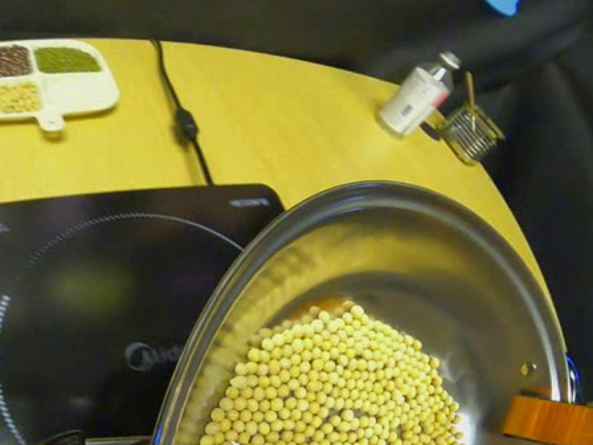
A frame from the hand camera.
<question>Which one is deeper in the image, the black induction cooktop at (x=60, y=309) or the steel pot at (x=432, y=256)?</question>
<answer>The steel pot.</answer>
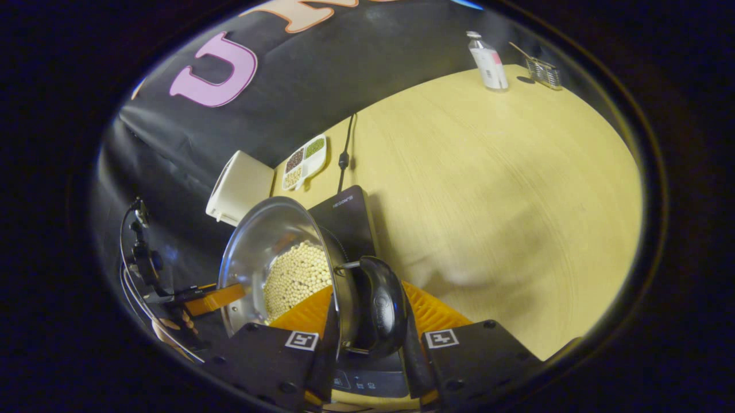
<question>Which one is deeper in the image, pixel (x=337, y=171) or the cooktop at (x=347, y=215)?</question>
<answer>Pixel (x=337, y=171).</answer>
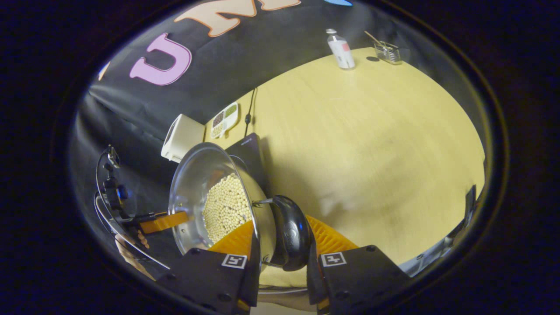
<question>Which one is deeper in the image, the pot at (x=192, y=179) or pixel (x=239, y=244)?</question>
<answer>The pot at (x=192, y=179).</answer>
